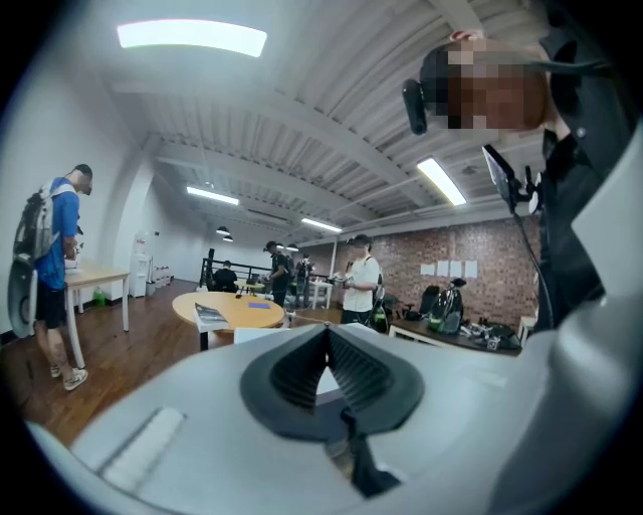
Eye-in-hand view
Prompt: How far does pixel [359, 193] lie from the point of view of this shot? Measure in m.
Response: 2.96m

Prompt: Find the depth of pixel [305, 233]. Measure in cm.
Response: 471cm

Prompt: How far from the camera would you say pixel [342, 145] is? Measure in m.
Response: 1.44m

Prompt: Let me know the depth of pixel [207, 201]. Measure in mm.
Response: 3788mm

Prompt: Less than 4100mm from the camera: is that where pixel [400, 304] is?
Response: Yep

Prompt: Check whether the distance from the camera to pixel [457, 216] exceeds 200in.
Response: Nope

